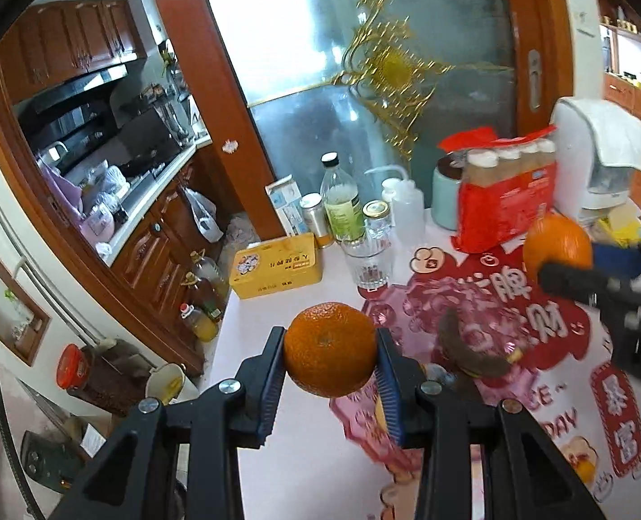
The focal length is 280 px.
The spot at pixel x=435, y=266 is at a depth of 49.8 cm.
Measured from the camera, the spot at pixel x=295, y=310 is 51.2 cm away.
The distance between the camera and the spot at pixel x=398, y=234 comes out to 56.3 cm.
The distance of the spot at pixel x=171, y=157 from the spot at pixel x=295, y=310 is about 176.3 cm.
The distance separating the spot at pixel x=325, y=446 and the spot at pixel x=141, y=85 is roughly 239.7 cm.
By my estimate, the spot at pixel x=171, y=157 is 168.0 cm from the camera.
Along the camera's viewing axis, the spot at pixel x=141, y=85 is 146.3 cm out.
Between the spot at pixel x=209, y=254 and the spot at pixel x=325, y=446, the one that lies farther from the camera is the spot at pixel x=209, y=254.
